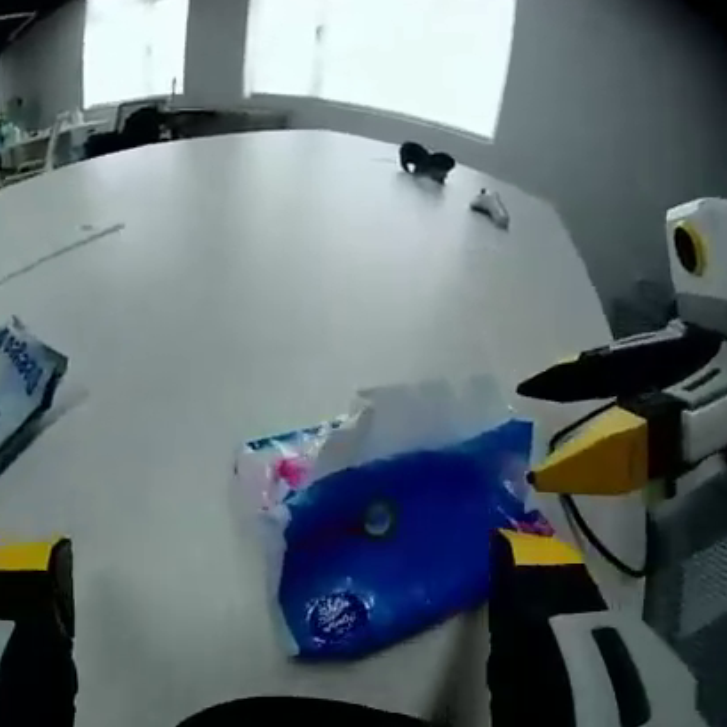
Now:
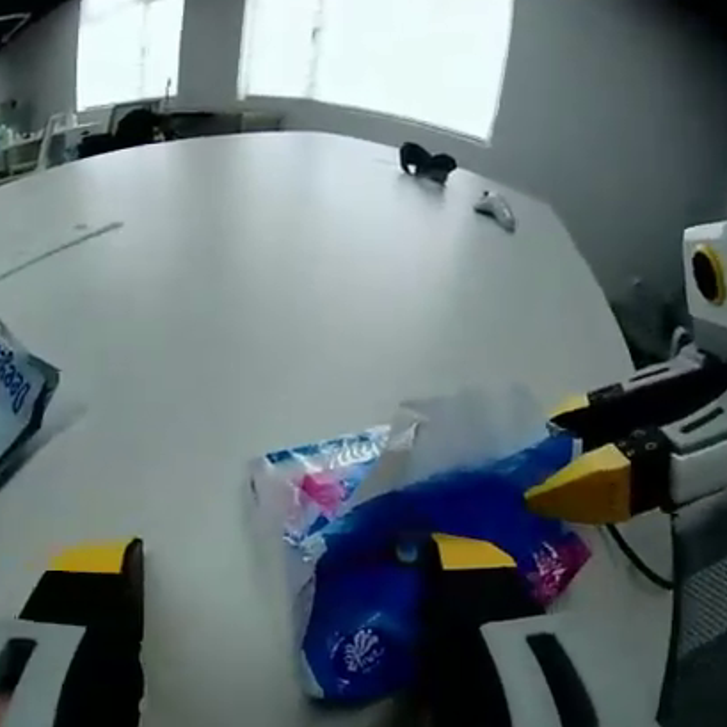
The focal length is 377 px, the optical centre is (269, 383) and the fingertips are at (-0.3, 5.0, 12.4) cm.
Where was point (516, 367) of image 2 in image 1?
[501, 358]
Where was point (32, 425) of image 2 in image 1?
[43, 405]
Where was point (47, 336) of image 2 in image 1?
[57, 328]
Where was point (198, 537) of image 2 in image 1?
[185, 509]
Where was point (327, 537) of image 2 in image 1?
[291, 508]
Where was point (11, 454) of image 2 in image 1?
[23, 430]
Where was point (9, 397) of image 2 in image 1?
[23, 381]
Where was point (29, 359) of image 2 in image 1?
[41, 348]
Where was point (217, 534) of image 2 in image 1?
[203, 506]
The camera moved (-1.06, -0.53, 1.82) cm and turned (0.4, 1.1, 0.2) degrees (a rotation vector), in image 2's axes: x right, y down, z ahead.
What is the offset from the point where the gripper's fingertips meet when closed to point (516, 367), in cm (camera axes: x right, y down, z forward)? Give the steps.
In image 1: (501, 358)
Lens distortion: too large to triangulate
Depth ≈ 23.2 cm
Right of the camera ≈ 17.9 cm
Down from the camera ≈ -1.2 cm
From the fingertips = (right, down, depth) - fingertips = (17.9, -1.2, 23.2) - (-0.3, 5.0, 12.4) = (18.2, -6.2, 10.8) cm
Would closing now pinch that exact spot? no
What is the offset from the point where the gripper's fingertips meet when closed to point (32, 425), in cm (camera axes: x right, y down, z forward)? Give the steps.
In image 1: (43, 405)
Lens distortion: too large to triangulate
Depth ≈ 14.8 cm
Right of the camera ≈ -10.9 cm
Down from the camera ≈ 1.9 cm
From the fingertips = (right, down, depth) - fingertips = (-10.9, 1.9, 14.8) - (-0.3, 5.0, 12.4) = (-10.6, -3.1, 2.4) cm
Would closing now pinch that exact spot? no
